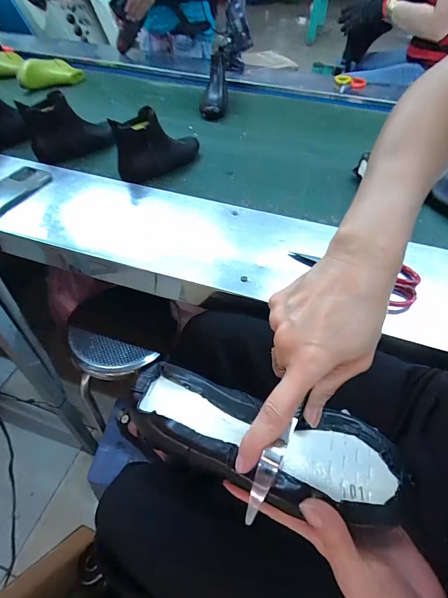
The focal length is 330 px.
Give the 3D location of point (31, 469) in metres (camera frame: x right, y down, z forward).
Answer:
(-0.598, 0.531, 1.031)

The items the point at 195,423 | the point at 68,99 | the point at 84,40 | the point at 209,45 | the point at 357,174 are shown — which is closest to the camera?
the point at 195,423

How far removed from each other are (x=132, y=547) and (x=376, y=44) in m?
1.780

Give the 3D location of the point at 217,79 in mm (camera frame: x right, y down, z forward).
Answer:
(-19, -674, 1016)

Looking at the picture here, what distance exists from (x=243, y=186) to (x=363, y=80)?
29.09 inches

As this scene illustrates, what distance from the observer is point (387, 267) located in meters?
0.217

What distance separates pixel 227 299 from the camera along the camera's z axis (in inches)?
21.12

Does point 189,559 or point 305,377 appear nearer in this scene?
point 305,377

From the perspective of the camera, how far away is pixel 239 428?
25.9cm

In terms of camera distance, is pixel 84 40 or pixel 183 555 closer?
pixel 183 555

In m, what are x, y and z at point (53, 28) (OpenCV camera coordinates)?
(-0.851, -1.347, 1.652)

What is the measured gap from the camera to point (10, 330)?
1.967 feet

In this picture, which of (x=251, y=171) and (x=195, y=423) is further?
(x=251, y=171)

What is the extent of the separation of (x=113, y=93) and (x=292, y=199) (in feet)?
2.703

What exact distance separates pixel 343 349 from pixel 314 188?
74.5 centimetres

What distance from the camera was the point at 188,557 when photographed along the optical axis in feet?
1.081

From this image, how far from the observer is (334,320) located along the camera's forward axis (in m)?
0.214

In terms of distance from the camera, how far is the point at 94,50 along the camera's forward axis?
1606 millimetres

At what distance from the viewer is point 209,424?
262 millimetres

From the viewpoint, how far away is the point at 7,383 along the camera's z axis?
1225 mm

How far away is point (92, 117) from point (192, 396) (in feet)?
4.280

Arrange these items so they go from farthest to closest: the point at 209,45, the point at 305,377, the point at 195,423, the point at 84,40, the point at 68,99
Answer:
the point at 84,40, the point at 209,45, the point at 68,99, the point at 195,423, the point at 305,377

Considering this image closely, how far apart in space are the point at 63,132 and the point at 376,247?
2.746 ft
